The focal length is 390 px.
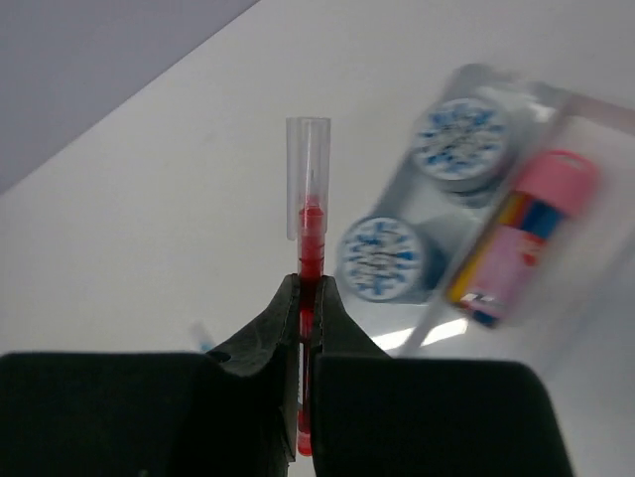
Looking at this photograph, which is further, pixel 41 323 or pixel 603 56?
pixel 41 323

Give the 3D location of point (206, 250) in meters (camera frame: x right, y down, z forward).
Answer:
(-0.138, 0.018, 0.449)

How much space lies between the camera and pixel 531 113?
30.2cm

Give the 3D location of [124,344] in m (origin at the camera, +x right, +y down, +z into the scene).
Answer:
(-0.257, 0.138, 0.491)

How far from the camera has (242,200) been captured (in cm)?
43.5

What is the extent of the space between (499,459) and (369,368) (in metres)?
0.012

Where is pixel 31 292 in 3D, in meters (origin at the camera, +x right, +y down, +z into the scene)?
(-0.477, 0.092, 0.622)

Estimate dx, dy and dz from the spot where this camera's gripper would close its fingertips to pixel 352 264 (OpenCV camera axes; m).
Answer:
(0.025, 0.002, 0.128)

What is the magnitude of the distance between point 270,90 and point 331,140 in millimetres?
110

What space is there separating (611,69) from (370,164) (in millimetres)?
195

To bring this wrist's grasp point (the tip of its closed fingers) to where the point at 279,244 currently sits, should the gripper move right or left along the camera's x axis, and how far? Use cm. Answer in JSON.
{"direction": "left", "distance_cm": 4.2}

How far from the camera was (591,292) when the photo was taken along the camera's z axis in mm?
263

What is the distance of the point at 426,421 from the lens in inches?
1.21

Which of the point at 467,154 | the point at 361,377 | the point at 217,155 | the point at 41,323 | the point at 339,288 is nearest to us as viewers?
the point at 361,377

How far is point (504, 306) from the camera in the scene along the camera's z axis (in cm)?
25.5

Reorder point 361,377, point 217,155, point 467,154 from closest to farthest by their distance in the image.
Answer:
point 361,377
point 467,154
point 217,155

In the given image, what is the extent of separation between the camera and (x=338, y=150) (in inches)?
15.15

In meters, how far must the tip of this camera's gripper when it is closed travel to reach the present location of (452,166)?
0.151

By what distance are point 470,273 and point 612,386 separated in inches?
4.49

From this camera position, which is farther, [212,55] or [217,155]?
[212,55]

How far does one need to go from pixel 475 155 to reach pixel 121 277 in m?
0.469

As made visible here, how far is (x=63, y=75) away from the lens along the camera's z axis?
510mm

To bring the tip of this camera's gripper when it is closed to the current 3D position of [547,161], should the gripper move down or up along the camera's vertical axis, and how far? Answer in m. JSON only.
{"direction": "up", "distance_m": 0.068}

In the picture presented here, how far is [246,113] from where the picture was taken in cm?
45.3

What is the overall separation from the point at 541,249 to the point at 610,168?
83 millimetres

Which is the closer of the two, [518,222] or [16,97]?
[518,222]

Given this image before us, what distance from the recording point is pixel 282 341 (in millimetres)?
85
